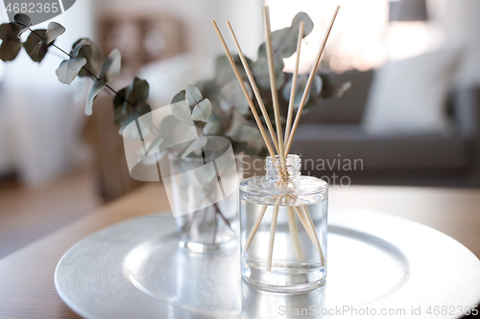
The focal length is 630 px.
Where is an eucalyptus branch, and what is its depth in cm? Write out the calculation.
Pixel: (83, 67)
Opposite edges: (19, 23), (134, 106)
Span in pixels = √((134 - 19)² + (106 - 23)²) = 142 px
Physical span ≈ 12.5 cm
Distance from the camera = focal length · physical span / span in pixels = 630 · 12.5 / 142 = 55.5 cm
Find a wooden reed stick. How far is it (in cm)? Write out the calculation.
Pixel: (273, 85)
Opposite edges: (263, 7), (284, 175)
Span in pixels = √((284 - 263)² + (175 - 7)²) = 169 px
Physical span ≈ 13.2 cm
Distance from the camera = focal length · physical span / span in pixels = 630 · 13.2 / 169 = 49.2 cm
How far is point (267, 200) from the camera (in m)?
0.51
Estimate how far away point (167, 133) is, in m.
0.57
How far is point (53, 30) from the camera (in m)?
0.52
